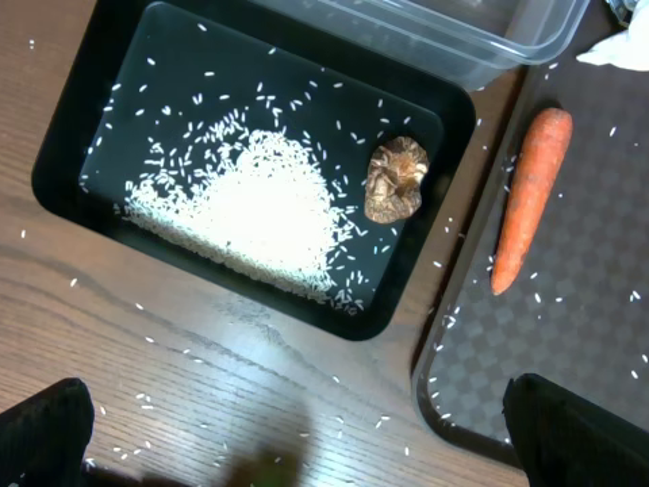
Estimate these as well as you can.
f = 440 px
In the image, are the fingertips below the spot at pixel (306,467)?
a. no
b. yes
a.
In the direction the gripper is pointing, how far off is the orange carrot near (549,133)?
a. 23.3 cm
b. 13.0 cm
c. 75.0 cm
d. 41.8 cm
a.
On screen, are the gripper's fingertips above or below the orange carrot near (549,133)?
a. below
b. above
a.
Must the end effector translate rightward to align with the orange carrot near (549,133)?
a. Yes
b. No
a.
